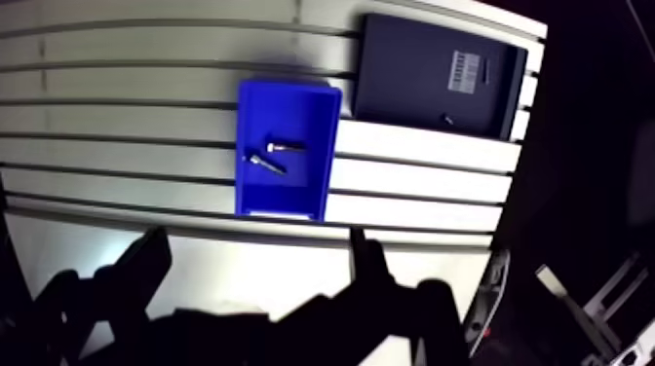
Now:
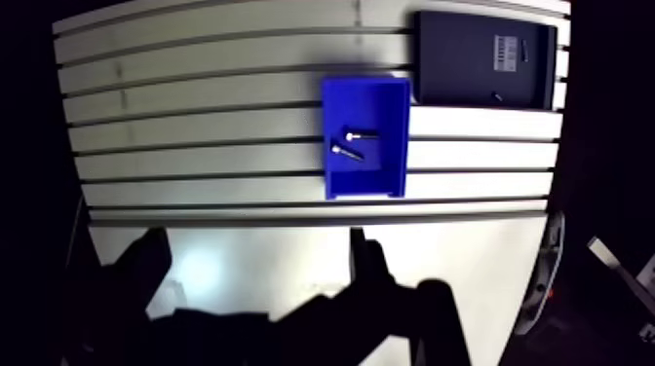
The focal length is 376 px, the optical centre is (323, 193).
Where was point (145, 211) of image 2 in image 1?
[59, 204]
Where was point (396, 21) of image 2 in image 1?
[341, 23]
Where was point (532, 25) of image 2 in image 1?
[500, 45]
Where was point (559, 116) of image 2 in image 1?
[517, 148]
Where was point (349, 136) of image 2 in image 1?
[270, 147]
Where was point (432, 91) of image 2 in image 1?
[370, 105]
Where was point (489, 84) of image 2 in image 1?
[440, 104]
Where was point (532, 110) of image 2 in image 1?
[486, 138]
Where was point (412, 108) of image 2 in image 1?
[343, 122]
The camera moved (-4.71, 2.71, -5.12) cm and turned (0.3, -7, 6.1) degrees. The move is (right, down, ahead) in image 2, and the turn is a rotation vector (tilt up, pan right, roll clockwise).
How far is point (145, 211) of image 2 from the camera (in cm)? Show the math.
Match in image 1: (59, 204)
Lens distortion: too large to triangulate
Estimated depth ~ 56.2 cm
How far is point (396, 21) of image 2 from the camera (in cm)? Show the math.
Match in image 1: (341, 23)
Lens distortion: too large to triangulate
Estimated depth ~ 44.7 cm
